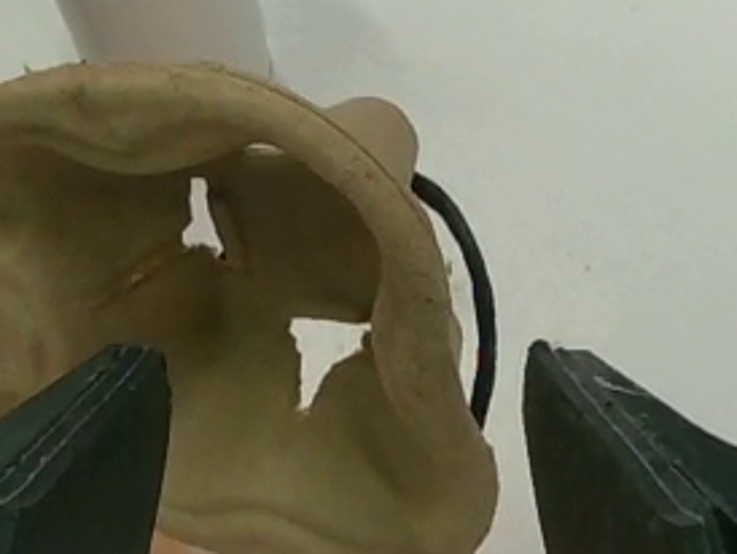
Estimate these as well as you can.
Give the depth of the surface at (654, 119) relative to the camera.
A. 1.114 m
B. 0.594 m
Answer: B
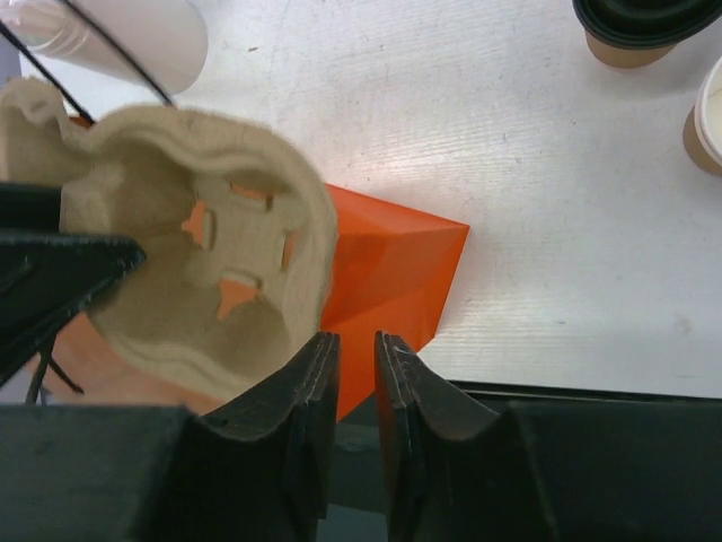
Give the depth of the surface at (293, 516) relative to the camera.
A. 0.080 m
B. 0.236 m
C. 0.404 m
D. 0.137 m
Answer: A
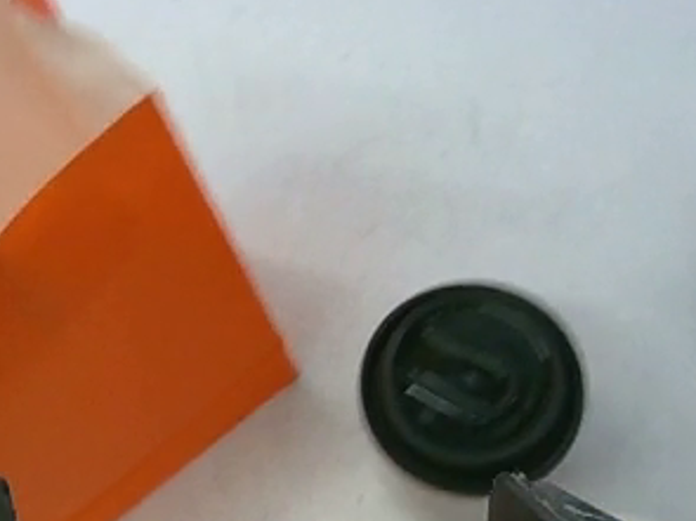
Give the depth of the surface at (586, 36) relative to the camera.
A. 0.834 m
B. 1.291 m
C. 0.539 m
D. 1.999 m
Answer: C
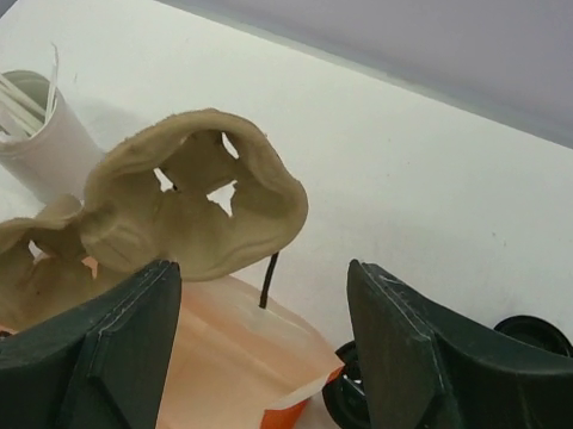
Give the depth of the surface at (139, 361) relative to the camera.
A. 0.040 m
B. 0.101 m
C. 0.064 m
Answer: B
